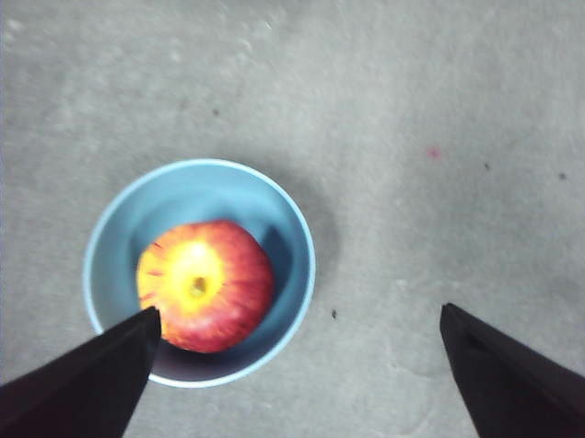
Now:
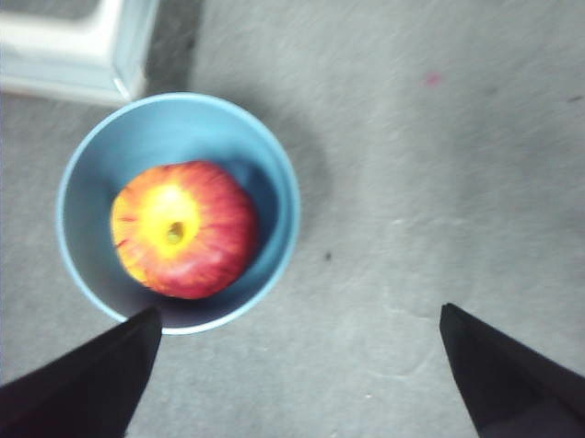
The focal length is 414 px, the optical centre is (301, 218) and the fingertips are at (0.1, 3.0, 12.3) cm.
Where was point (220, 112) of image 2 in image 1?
[246, 177]
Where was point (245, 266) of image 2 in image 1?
[259, 322]
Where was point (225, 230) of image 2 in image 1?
[246, 287]
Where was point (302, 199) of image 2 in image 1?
[315, 258]
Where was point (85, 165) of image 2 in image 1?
[114, 221]
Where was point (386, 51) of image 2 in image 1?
[391, 126]
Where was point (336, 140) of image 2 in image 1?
[345, 204]
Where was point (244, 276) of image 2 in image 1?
[256, 331]
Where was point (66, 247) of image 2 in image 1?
[91, 298]
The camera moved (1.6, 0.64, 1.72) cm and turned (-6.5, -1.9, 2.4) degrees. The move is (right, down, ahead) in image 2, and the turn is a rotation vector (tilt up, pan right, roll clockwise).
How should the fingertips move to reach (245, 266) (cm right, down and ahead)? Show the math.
In image 1: (259, 322)
Lens distortion: small
With the camera's turn undone = (259, 322) rotated by (6.5, 1.9, -2.4) degrees = (277, 274)
Shift in x = 277 - 245 = 32 px
Pixels from centre = 277 - 301 = -24 px
Depth = (focal length * move right - pixels from centre * move ahead) / shift = (414 * 1.6 - (-24) * 1.72) / 32 = (662.4 - (-41.28)) / 32 = 703.68 / 32 = 22.0 cm
Right of the camera = (x - centre x) * depth / focal length = (245 - 301) * 22.0 / 414 = -3.0 cm
Down from the camera = (y - centre y) * depth / focal length = (266 - 218) * 22.0 / 414 = 2.6 cm
From the fingertips = (right, down, depth) - fingertips = (-3.0, 2.6, 22.0) - (0.1, 3.0, 12.3) = (-3.1, -0.4, 9.7) cm
If I closed now, would that point be between the fingertips? no
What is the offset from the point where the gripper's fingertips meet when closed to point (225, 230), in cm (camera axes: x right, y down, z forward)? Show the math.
In image 1: (246, 287)
Lens distortion: small
With the camera's turn undone = (246, 287) rotated by (6.5, 1.9, -2.4) degrees = (262, 241)
Shift in x = 262 - 225 = 37 px
Pixels from centre = 262 - 301 = -39 px
Depth = (focal length * move right - pixels from centre * move ahead) / shift = (414 * 1.6 - (-39) * 1.72) / 37 = (662.4 - (-67.08)) / 37 = 729.48 / 37 = 19.7 cm
Right of the camera = (x - centre x) * depth / focal length = (225 - 301) * 19.7 / 414 = -3.6 cm
Down from the camera = (y - centre y) * depth / focal length = (230 - 218) * 19.7 / 414 = 0.6 cm
From the fingertips = (right, down, depth) - fingertips = (-3.6, 0.6, 19.7) - (0.1, 3.0, 12.3) = (-3.7, -2.4, 7.4) cm
If I closed now, would that point be between the fingertips? no
